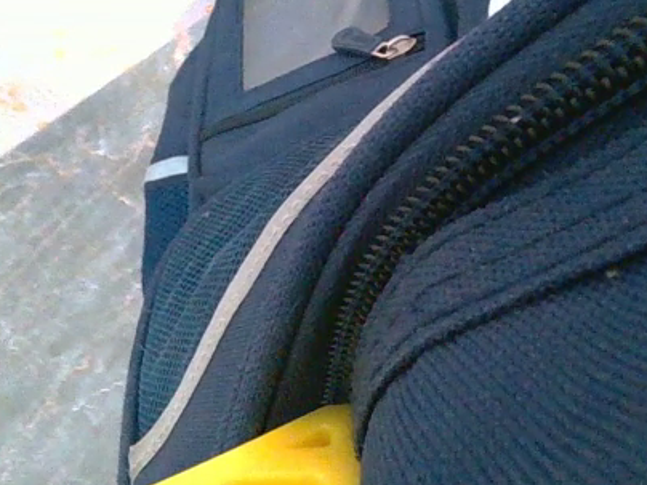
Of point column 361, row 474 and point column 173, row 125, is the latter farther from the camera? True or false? true
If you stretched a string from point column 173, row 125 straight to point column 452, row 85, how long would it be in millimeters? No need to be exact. 236 mm
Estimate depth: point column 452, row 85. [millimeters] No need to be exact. 75 mm
